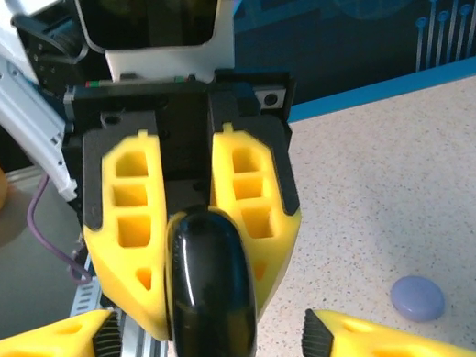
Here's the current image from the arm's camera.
**Question:** Suppose the planner mirrors the frame horizontally. Which side, left or right, holds the lilac round disc?
1: right
2: left
**Answer:** 2

**Question:** Relative to the gripper in the camera image, which side does the lilac round disc occupy, right or left?
1: left
2: right
**Answer:** 2

